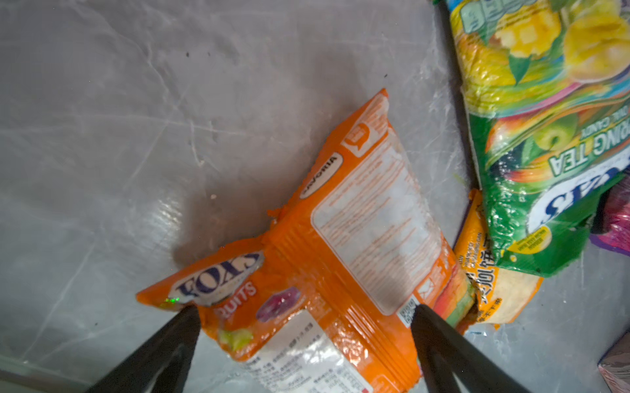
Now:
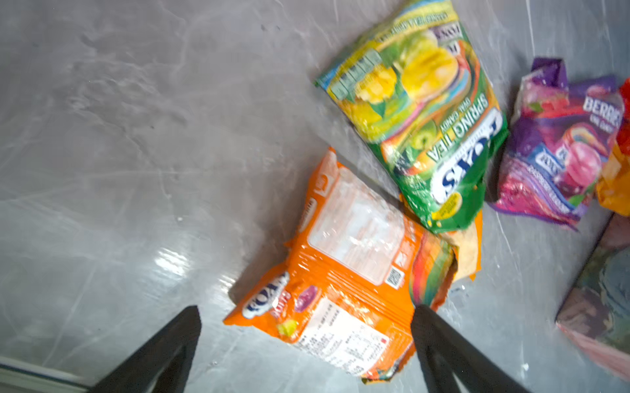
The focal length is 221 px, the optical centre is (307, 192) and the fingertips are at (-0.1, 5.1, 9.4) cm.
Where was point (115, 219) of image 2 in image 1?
[124, 184]
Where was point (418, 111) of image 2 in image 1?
[566, 94]
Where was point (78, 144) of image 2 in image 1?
[76, 64]
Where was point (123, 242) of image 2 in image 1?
[133, 217]
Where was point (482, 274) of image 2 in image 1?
[545, 309]
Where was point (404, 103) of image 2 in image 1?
[554, 74]
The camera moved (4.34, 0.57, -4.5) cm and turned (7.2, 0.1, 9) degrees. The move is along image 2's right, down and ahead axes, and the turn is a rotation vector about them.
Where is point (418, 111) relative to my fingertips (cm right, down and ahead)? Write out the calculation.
In image 1: (566, 94)
Lens distortion: small
With the camera's turn undone = (566, 94) rotated by (-7.2, -0.1, -9) degrees = (535, 89)
Shift in x = 535 - 418 = 117 px
Pixels from centre = 535 - 307 = 228 px
Depth = (focal length * move right - pixels from centre * move ahead) / shift = (221 * 4.34 - 228 * (-4.5)) / 117 = (959.14 - (-1026)) / 117 = 1985.14 / 117 = 17.0 cm
Right of the camera: about 8.6 cm
Down from the camera: about -5.9 cm
From the fingertips = (right, down, depth) - fingertips = (8.6, -5.9, 17.0) - (-0.1, 5.1, 9.4) = (8.7, -11.0, 7.6) cm
Between the fingers? no
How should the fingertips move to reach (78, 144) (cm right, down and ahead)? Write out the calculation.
In image 1: (76, 64)
Lens distortion: small, but non-square pixels can throw off triangulation
Depth: about 13.7 cm
Right of the camera: about -14.2 cm
Down from the camera: about -2.8 cm
From the fingertips = (right, down, depth) - fingertips = (-14.2, -2.8, 13.7) - (-0.1, 5.1, 9.4) = (-14.1, -7.9, 4.3) cm
Between the fingers? no
